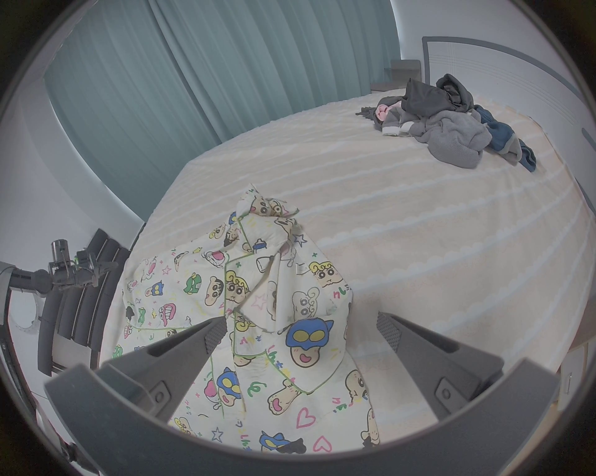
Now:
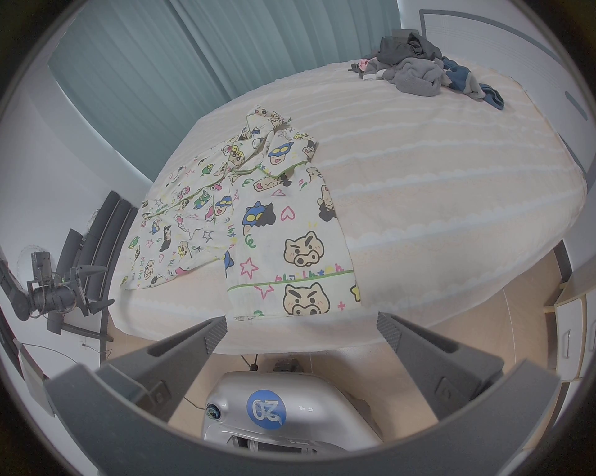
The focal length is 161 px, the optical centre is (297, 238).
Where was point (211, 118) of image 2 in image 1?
[199, 167]
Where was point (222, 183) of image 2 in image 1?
hidden
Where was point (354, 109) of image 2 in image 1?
[393, 203]
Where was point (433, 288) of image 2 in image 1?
out of view
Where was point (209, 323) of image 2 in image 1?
on the gripper
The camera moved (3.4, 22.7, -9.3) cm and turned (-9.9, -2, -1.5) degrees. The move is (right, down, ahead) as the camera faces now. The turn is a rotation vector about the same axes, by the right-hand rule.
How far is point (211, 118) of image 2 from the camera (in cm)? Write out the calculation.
Same point in image 1: (199, 167)
Lens distortion: too large to triangulate
Depth: about 80.6 cm
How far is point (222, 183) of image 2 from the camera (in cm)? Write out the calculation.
Same point in image 1: hidden, so can't triangulate
Depth: about 31.8 cm
